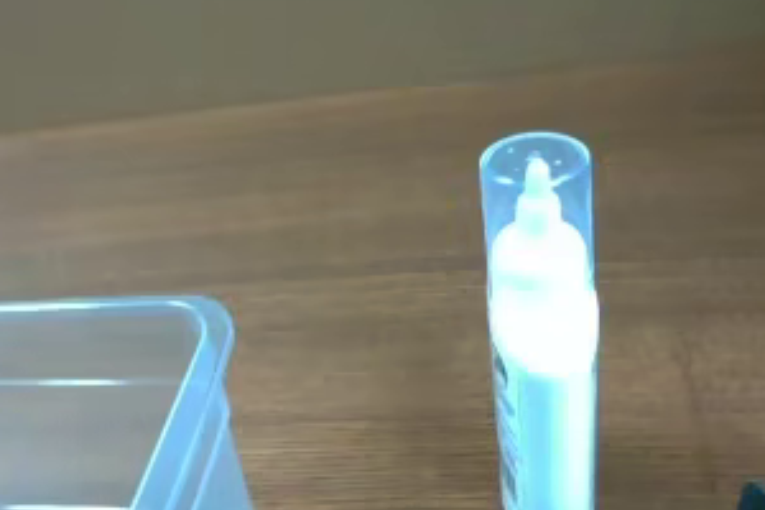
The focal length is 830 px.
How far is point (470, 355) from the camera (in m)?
0.363
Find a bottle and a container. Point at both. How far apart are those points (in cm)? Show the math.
Bottle: at (544, 371), depth ~ 21.8 cm
Container: at (39, 401), depth ~ 29.8 cm
Gap across the image ~ 16.6 cm
Depth gap = 29.8 - 21.8 = 8.0 cm
Total distance = sqrt(gap across the image**2 + depth gap**2) = sqrt(16.6**2 + 8.0**2) = 18.4 cm
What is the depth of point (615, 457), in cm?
30.4
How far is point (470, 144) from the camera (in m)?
0.520
